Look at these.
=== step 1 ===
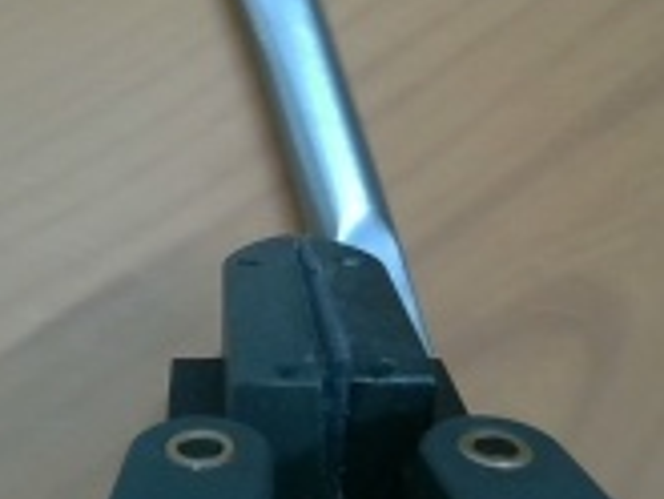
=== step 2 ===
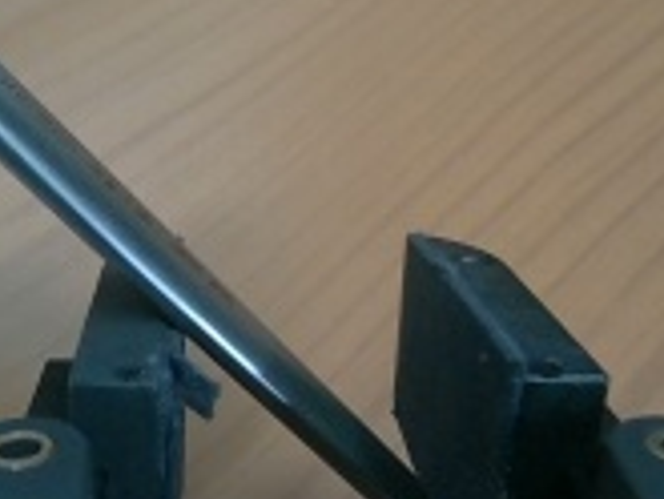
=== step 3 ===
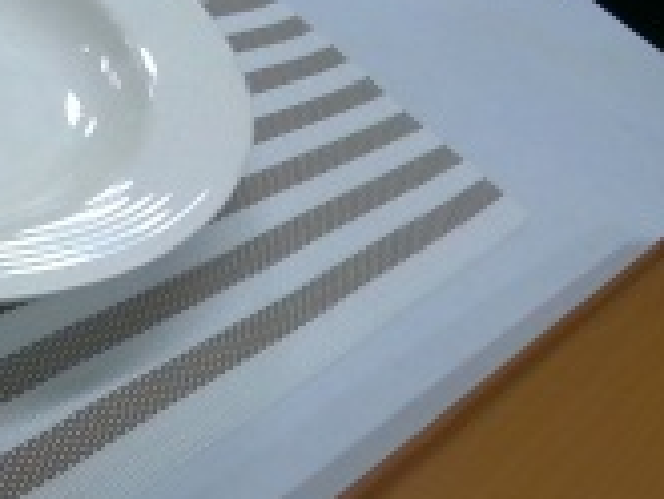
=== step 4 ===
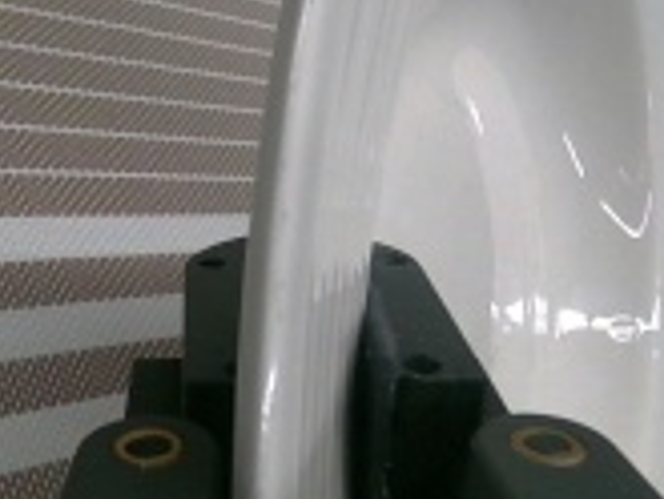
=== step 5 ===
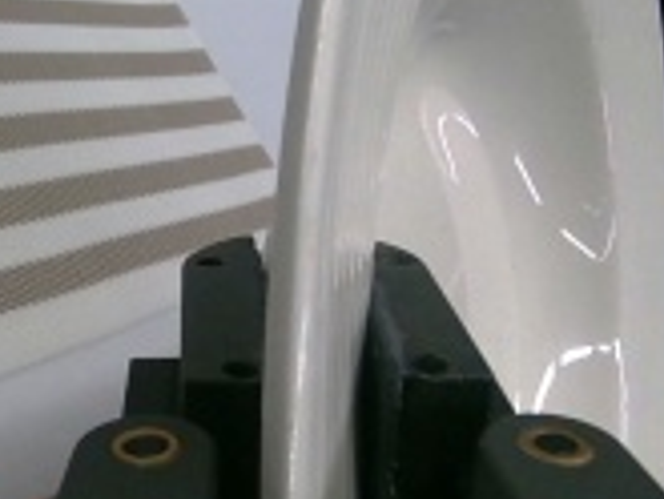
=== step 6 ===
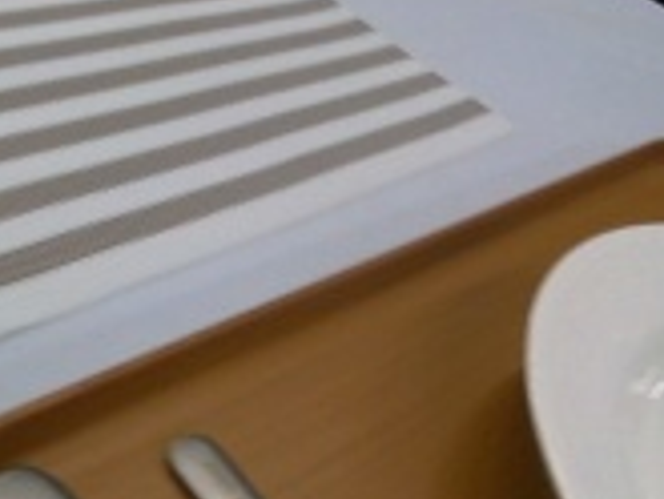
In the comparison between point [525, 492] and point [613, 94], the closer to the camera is point [525, 492].
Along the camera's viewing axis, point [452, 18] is 47.3 cm out.
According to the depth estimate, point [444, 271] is 28.2 cm from the camera.
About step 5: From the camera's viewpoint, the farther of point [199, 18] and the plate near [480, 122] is point [199, 18].
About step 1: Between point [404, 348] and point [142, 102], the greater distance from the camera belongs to point [142, 102].
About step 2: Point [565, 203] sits 16.8 cm from the camera.
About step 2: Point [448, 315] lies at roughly 9.1 cm from the camera.
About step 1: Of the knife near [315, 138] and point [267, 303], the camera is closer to point [267, 303].
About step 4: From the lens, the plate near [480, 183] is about 19.7 cm away.
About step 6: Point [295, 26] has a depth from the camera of 39.8 cm.
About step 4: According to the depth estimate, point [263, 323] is 7.6 cm from the camera.
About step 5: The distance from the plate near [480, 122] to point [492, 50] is 1.5 cm.
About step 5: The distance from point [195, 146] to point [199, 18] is 8.2 cm.
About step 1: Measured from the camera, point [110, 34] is 12.8 cm away.
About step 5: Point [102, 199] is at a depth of 26.3 cm.
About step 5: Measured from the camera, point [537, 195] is 20.5 cm away.
